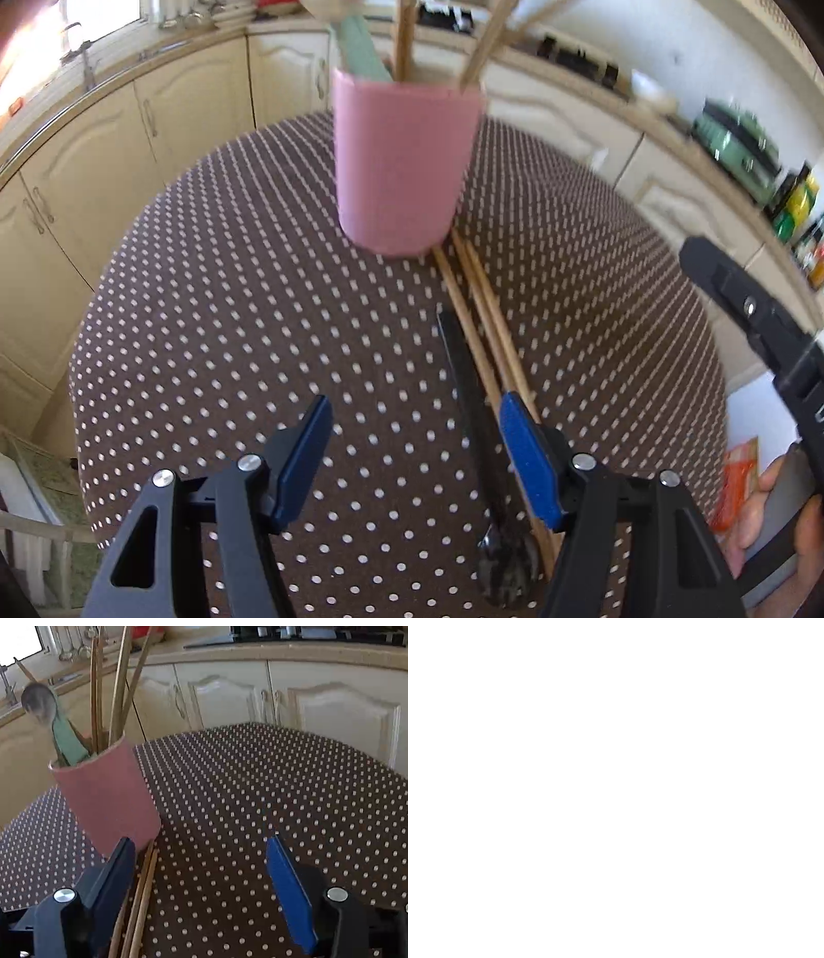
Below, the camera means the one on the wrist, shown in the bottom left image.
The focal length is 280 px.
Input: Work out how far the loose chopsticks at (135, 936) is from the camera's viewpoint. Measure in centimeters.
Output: 18.8 cm.
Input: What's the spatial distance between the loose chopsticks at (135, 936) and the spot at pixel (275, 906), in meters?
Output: About 0.106 m, straight-line.
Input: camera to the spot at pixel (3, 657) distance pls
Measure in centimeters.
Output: It's roughly 124.6 cm from the lens.
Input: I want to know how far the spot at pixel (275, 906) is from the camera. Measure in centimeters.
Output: Approximately 19.0 cm.
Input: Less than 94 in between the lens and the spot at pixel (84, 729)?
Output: Yep
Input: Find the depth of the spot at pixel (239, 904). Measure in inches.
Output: The depth is 7.8 in.
